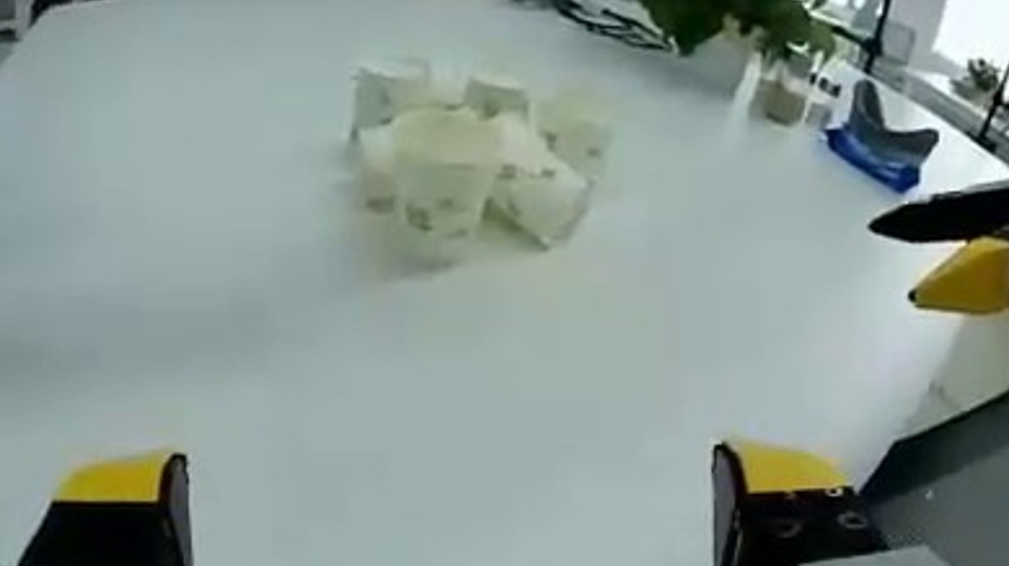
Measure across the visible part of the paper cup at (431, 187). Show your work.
Physical size ≈ 6.1 cm
Endpoints: (394, 187), (490, 187)
Size in pixels = 490 − 394 = 96 px
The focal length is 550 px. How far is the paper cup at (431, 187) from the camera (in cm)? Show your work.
Depth = focal length × physical size / size in pixels = 550 × 6.1 / 96 = 34.9 cm
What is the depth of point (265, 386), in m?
0.260
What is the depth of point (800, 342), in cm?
33.2
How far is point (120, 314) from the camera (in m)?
0.280
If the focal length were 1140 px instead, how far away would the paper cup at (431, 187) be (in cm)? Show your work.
Depth = focal length × physical size / size in pixels = 1140 × 6.1 / 96 = 72.4 cm
